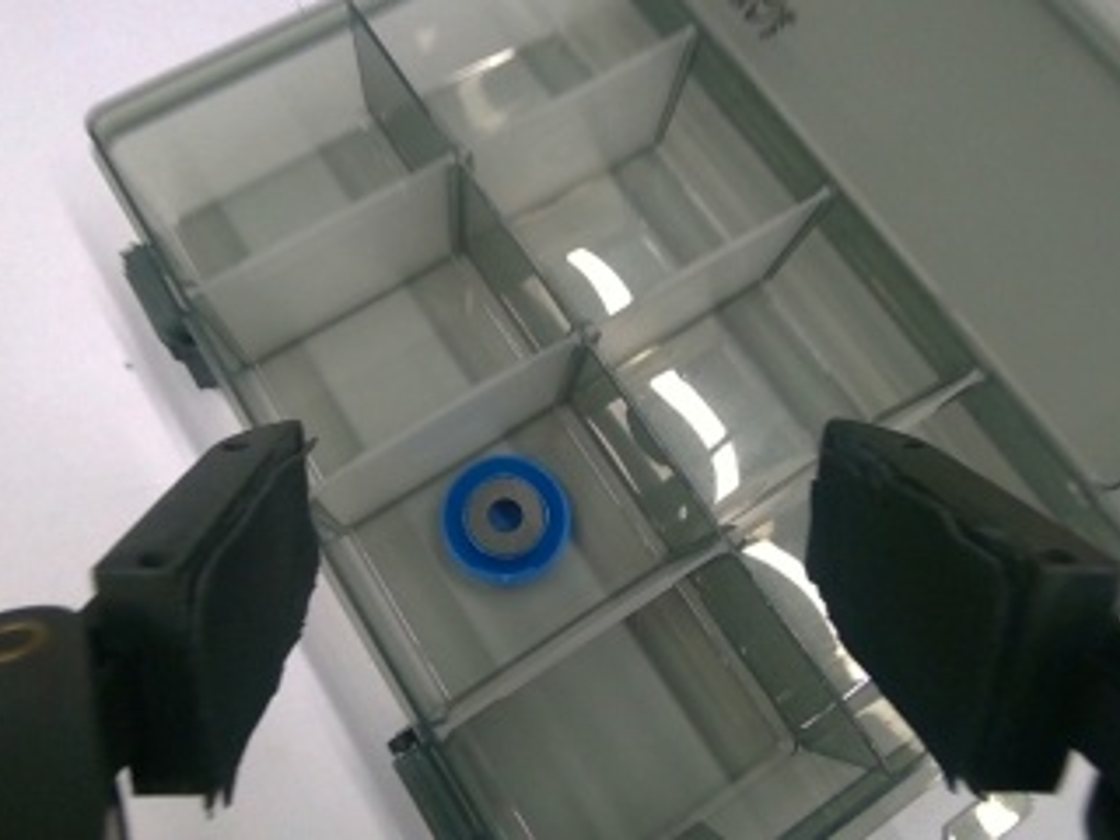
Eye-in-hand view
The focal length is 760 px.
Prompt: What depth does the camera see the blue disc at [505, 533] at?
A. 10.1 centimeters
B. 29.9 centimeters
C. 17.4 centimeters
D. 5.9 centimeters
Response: C

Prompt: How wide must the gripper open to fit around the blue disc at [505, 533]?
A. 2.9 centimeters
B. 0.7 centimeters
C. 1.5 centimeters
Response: A

